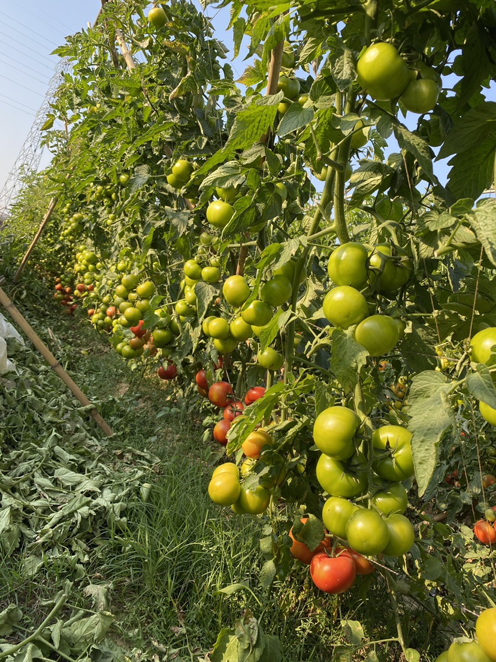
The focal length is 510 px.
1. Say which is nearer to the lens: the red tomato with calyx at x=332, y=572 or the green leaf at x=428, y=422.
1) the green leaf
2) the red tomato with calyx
1)
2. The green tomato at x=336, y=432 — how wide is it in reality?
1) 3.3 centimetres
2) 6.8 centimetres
2)
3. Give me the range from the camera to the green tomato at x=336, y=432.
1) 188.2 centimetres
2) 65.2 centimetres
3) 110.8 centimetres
2)
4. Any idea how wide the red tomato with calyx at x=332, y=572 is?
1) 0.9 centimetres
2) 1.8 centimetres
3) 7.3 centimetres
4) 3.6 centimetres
3)
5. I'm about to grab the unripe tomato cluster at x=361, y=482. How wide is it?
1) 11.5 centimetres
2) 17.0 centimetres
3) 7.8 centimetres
1)
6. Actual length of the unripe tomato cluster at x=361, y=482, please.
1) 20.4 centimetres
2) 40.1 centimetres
1)
